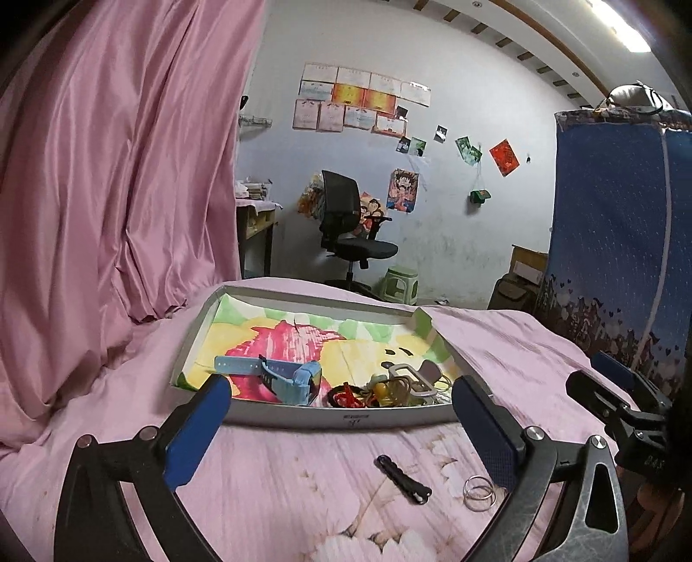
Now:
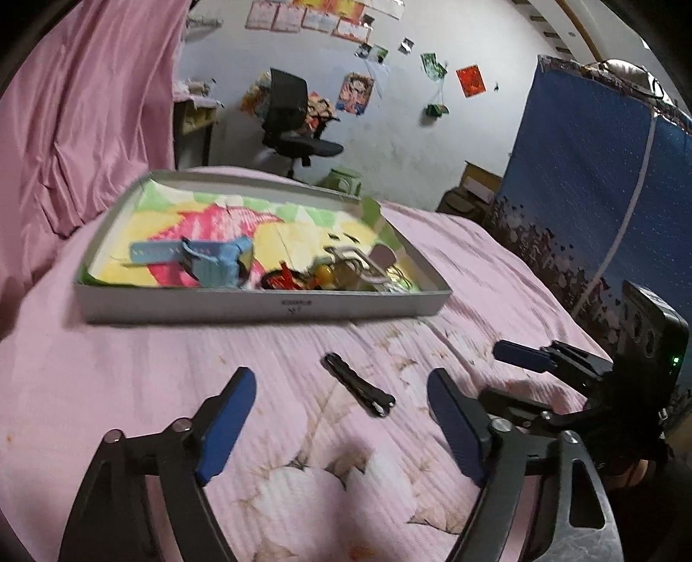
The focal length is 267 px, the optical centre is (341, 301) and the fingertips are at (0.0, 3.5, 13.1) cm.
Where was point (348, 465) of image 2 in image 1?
[386, 537]
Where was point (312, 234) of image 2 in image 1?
[370, 350]
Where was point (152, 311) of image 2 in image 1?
[237, 417]
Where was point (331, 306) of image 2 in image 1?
[385, 418]
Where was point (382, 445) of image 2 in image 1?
[416, 524]
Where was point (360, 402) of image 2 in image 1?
[403, 493]
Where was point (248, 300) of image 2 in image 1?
[317, 414]
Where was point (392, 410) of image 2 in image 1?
[429, 499]
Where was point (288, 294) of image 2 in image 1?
[349, 410]
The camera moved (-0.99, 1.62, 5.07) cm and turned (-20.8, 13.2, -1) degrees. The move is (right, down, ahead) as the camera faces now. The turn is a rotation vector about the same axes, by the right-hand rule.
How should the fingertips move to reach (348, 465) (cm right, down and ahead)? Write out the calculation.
Match in image 1: (386, 537)
Lens distortion: too large to triangulate
Depth ≈ 11.4 cm
Right of the camera ≈ 0.3 cm
Down from the camera ≈ 8.2 cm
Offset = (right, down, depth) − fingertips = (0.3, 8.2, 11.4) − (0.0, 3.5, 13.1) = (0.3, 4.7, -1.7) cm
Would closing now pinch that exact spot? no
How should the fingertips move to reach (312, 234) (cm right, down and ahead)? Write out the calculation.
Match in image 1: (370, 350)
Lens distortion: too large to triangulate
Depth ≈ 32.8 cm
Right of the camera ≈ -3.7 cm
Down from the camera ≈ -8.5 cm
Offset = (right, down, depth) − fingertips = (-3.7, -8.5, 32.8) − (0.0, 3.5, 13.1) = (-3.7, -12.0, 19.7) cm
Would closing now pinch that exact spot? no
